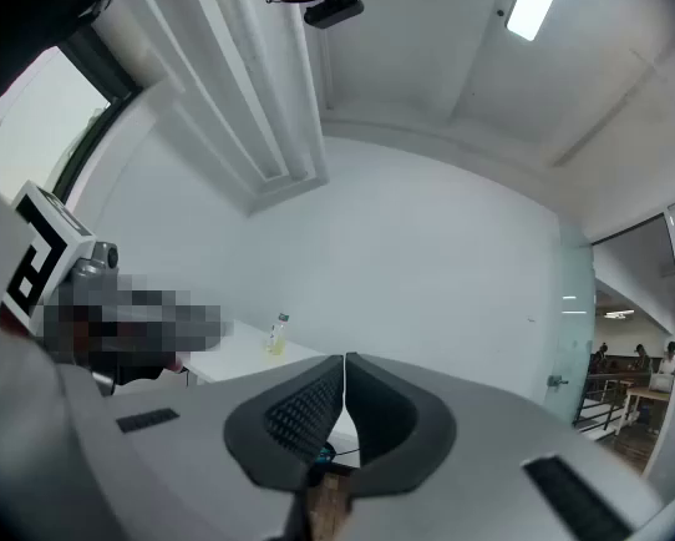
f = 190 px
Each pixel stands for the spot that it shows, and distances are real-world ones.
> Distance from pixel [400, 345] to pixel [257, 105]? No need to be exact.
1647 mm
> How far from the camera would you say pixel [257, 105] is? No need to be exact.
813 mm
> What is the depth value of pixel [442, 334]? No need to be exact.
1060 mm
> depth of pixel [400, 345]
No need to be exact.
1078 mm
